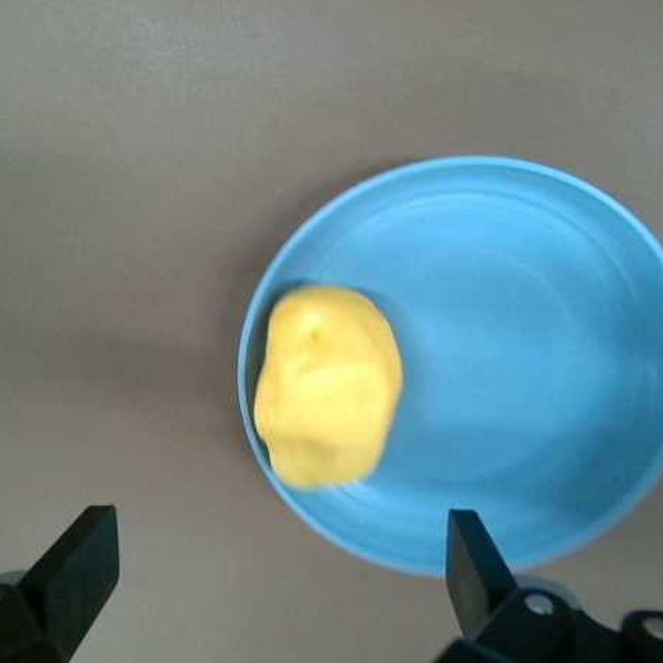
The lateral and vertical move bringing the gripper in line with the blue plate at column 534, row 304 is 11 cm right and 5 cm up.
In the pointing direction, the distance still to close between the jaws and the blue plate is 10 cm.
